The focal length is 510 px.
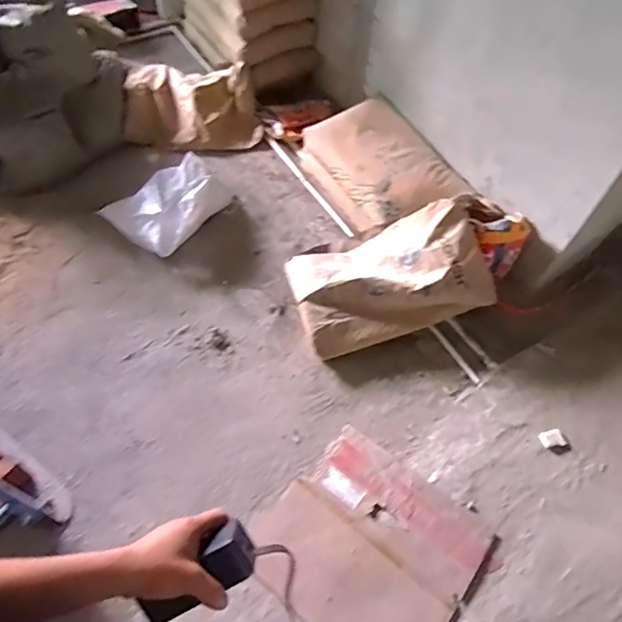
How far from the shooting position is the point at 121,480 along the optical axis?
4.907ft

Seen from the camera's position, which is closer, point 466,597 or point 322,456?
point 466,597

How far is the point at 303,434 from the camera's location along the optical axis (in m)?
1.61

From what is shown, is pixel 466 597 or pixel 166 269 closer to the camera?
pixel 466 597

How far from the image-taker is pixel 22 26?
1877mm

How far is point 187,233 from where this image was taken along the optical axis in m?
1.97

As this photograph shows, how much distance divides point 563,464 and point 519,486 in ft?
0.56

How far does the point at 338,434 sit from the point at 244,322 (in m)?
0.52

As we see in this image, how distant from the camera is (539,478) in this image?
5.084 feet

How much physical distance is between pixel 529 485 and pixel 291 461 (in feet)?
2.38

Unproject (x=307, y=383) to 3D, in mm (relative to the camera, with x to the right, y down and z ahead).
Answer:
(-13, 243, 1704)

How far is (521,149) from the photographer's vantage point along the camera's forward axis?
177.5 centimetres

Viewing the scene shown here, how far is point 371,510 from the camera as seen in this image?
1480 mm

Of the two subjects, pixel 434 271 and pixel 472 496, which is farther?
pixel 434 271

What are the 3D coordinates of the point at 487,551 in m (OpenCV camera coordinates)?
(0.497, 0.676, 1.429)

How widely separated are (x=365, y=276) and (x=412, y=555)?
2.838 ft

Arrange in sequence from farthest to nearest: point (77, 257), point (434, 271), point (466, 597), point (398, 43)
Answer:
point (398, 43)
point (77, 257)
point (434, 271)
point (466, 597)

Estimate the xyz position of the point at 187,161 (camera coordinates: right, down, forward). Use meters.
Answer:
(-0.495, -0.599, 2.028)

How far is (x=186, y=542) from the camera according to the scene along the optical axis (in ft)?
1.77

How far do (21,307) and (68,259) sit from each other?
0.23 m

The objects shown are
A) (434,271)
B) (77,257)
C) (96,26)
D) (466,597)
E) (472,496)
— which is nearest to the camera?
(466,597)

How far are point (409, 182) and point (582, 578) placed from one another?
1.37 meters

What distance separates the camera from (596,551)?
4.681 ft
